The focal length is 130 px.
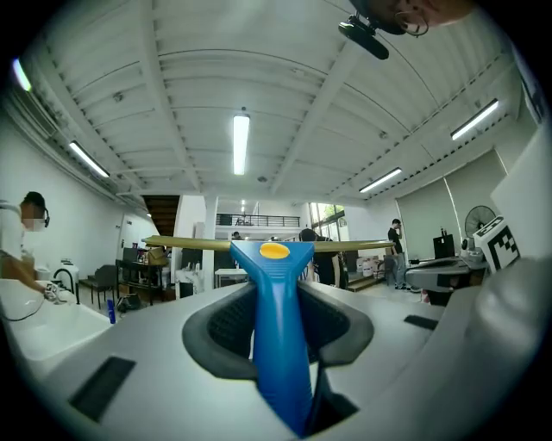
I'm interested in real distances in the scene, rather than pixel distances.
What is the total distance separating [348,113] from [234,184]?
313.1 centimetres

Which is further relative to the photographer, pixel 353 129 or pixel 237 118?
pixel 353 129

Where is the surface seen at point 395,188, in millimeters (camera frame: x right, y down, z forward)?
(4040, -1002, 3451)

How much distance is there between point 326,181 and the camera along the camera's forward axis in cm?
355.2

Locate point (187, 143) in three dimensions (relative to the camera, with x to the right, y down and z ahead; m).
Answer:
(-1.626, -1.383, 1.967)

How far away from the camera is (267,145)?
7.391ft

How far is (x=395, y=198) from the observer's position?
3.49 metres

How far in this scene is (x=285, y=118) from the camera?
1.71m

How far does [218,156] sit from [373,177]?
12.908ft

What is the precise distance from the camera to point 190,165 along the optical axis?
8.004ft

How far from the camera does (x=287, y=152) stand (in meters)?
2.42

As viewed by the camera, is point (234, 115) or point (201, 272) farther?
point (201, 272)

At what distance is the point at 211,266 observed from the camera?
2884 mm

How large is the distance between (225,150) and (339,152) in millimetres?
2313

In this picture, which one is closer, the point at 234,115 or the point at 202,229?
the point at 234,115

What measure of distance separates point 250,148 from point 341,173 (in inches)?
93.99

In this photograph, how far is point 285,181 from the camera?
3.53m

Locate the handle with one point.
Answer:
(274, 276)
